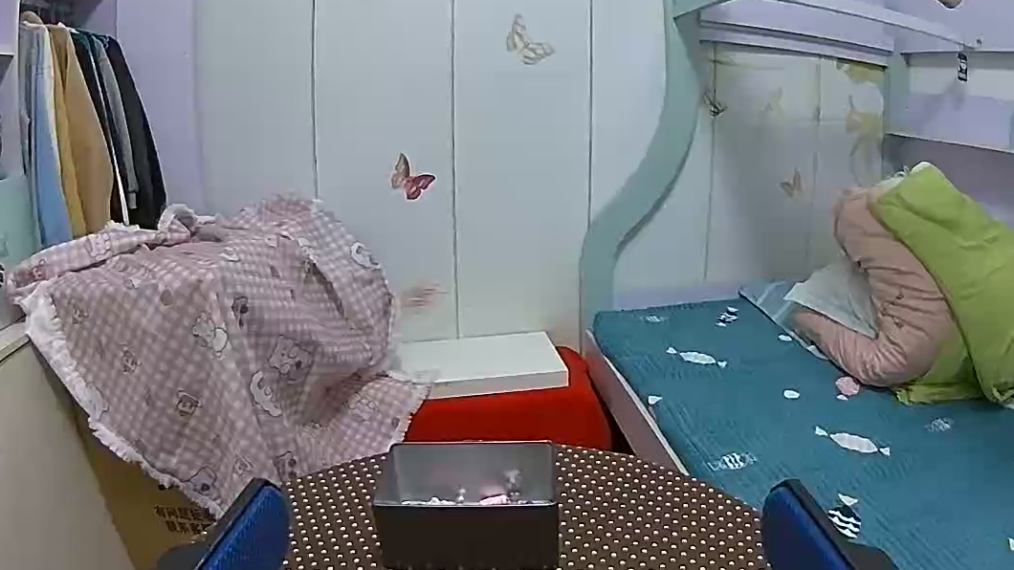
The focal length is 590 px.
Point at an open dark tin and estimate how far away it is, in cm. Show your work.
Position in the image: (465, 506)
Endpoints: (372, 507), (558, 507)
Apparent span = 558 - 372 = 186 px
True span ≈ 14.0 cm
Depth = focal length * true span / apparent span = 590 * 14.0 / 186 = 44.4 cm
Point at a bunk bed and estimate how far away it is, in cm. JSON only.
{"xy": [956, 463], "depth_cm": 93.6}
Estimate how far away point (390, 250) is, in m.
1.681
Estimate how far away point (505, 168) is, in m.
1.657
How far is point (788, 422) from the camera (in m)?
1.167
